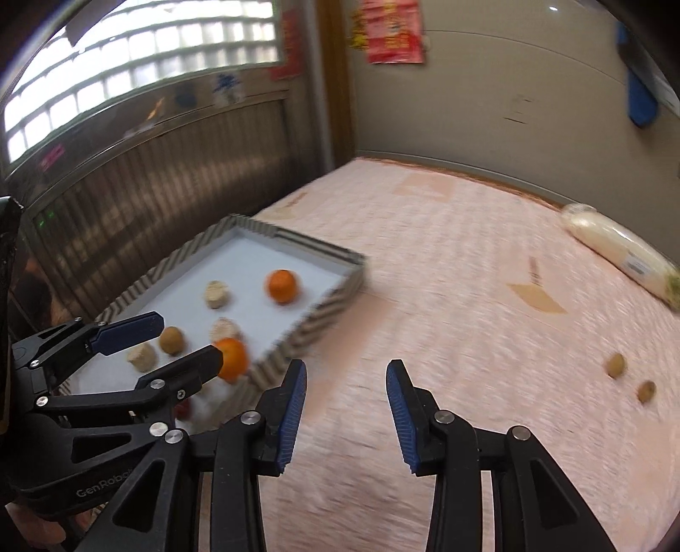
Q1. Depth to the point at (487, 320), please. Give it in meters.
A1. 0.219 meters

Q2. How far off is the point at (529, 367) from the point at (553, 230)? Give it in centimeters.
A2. 30.7 centimeters

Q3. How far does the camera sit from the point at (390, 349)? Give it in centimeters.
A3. 20.7 centimeters

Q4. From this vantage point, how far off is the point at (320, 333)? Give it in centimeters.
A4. 21.6 centimeters

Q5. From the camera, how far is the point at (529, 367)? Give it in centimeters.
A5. 17.8 centimeters

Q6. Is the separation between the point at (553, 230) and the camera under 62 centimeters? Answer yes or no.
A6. Yes

